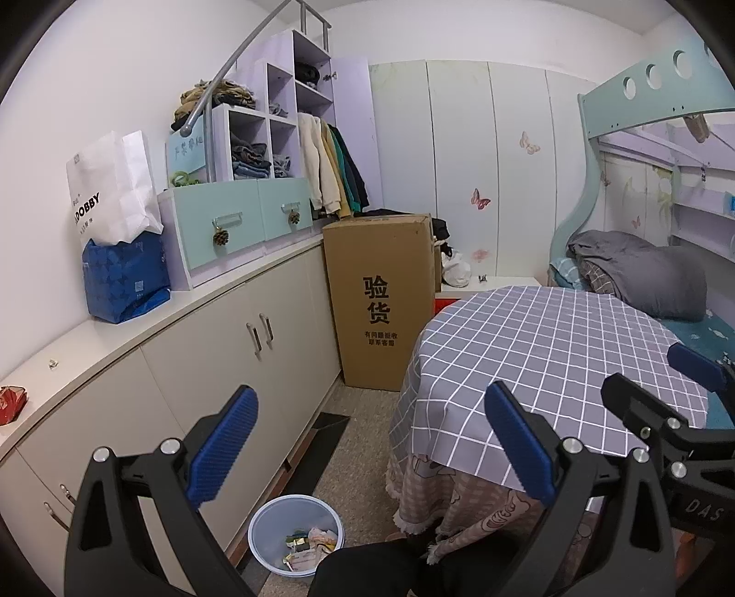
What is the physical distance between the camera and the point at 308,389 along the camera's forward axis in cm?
111.7

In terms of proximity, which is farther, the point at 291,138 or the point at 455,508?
the point at 291,138

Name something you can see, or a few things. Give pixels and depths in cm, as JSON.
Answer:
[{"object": "pale blue bin", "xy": [296, 535], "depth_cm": 63.0}]

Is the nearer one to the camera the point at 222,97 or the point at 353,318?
the point at 222,97

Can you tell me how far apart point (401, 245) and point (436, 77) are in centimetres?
123.3

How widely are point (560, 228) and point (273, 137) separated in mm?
1719

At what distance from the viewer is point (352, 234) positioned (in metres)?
1.110

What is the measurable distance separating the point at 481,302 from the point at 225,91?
3.500 ft

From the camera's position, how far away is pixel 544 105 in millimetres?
1158

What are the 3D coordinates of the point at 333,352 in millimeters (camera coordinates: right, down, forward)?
(-176, 222, 1356)

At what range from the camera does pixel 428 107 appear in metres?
1.384

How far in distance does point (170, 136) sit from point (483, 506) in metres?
1.418

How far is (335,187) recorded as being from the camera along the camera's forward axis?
4.095ft

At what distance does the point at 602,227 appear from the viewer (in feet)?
4.360

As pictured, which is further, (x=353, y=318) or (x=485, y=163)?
(x=485, y=163)

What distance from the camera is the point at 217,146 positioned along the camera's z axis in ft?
2.380

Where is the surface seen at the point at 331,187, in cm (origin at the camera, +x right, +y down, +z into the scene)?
(-18.1, -56.4, 123.6)

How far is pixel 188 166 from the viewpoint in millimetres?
765
